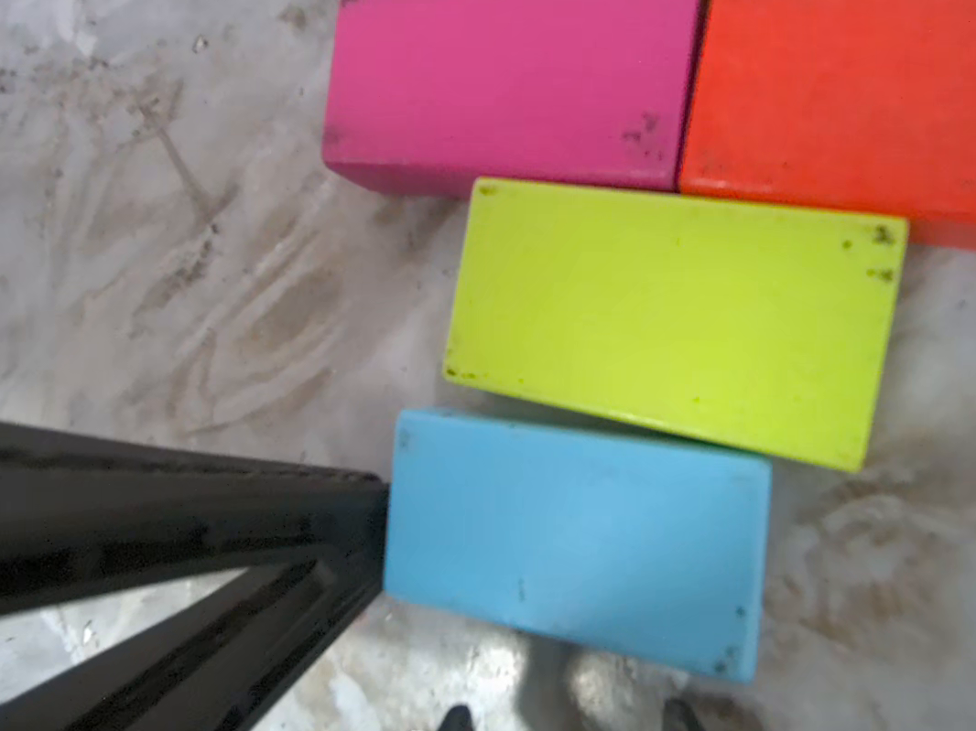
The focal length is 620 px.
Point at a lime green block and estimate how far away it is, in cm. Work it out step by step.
Pixel: (695, 317)
Edge pixels: (460, 275), (885, 346)
Apparent size = sqrt((885 - 460)^2 + (346 - 275)^2) = 431 px
Actual size: about 5.9 cm
Depth = focal length * actual size / apparent size = 620 * 5.9 / 431 = 8.5 cm
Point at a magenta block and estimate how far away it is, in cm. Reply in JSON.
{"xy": [505, 77], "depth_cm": 9.1}
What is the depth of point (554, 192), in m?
0.09
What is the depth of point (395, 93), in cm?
9.8
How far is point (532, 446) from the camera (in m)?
0.09
